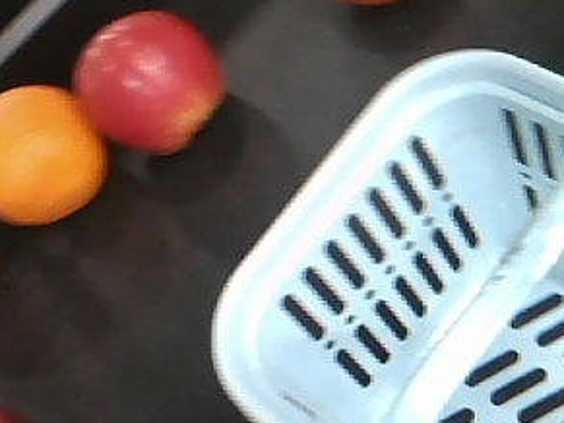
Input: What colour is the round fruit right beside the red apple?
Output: Orange
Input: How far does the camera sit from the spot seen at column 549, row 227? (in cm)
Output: 26.8
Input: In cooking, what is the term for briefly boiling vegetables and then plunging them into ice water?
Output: Blanching
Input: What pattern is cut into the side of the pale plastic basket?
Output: It has rows of elongated slots with small holes between them.
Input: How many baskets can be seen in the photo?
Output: There is one basket.
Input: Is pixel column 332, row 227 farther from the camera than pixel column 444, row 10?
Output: No.
